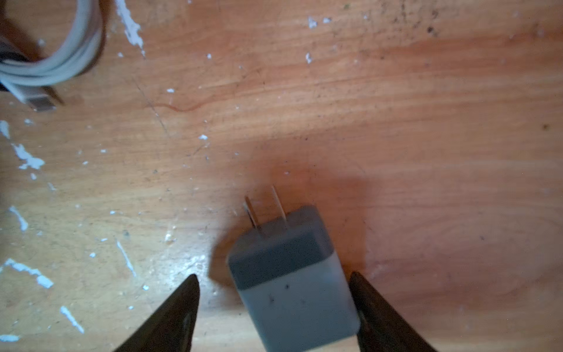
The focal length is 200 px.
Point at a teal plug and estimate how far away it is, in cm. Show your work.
Pixel: (289, 292)
Edges: (236, 289), (336, 253)
Size in pixels = √((336 - 236)² + (289 - 253)²) = 106 px
Real size ≈ 4.0 cm
Depth = focal length · real size / size in pixels = 200 · 4.0 / 106 = 7.5 cm
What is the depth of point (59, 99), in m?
0.106
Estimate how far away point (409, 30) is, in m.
0.090
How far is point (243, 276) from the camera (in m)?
0.075
